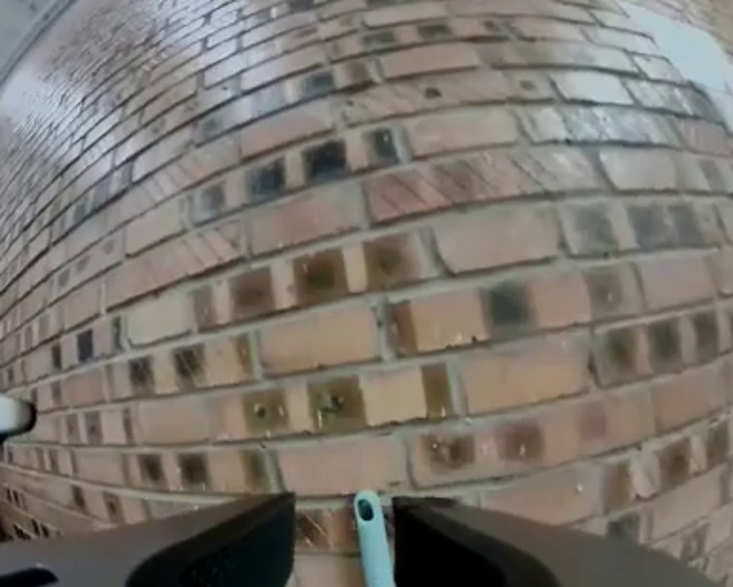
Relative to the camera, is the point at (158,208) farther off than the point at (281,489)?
Yes.
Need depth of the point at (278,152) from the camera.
Approx. 30.6 centimetres.
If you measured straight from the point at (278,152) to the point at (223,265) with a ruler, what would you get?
Approx. 13.8 centimetres.
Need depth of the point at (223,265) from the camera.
Approx. 28.5 centimetres.
